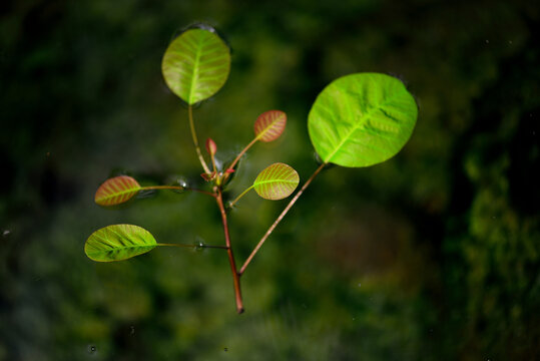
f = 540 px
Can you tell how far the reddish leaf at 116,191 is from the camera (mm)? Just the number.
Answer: 283
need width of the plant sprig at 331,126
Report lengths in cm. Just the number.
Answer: 17.2
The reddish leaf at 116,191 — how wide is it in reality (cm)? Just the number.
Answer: 1.4
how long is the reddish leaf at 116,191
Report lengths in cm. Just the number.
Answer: 2.4
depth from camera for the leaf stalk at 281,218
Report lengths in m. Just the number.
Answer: 0.287
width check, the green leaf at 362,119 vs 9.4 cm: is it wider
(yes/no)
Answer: No
